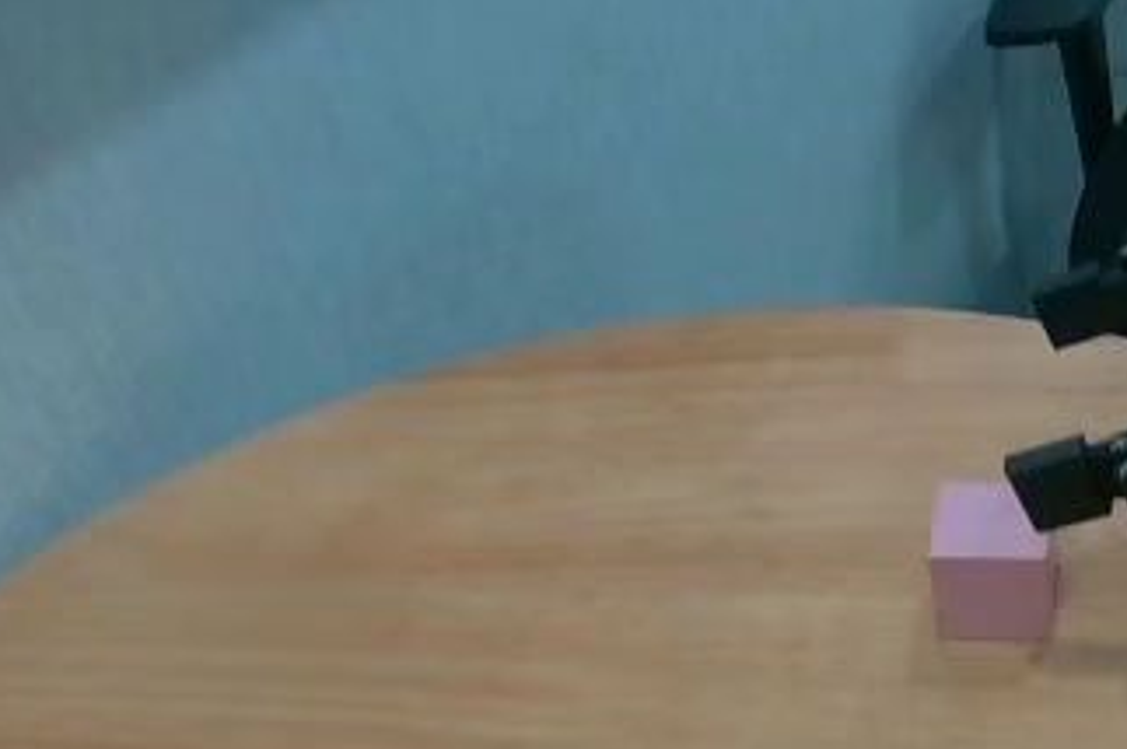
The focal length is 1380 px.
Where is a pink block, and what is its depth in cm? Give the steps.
Pixel: (995, 582)
Opposite edges: (992, 484), (992, 638)
Size in pixels = 638 - 484 = 154 px
True size: about 4.1 cm
Distance = focal length * true size / size in pixels = 1380 * 4.1 / 154 = 36.7 cm
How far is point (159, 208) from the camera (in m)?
0.57
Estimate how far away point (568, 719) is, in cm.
38.9
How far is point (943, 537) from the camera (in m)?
0.36
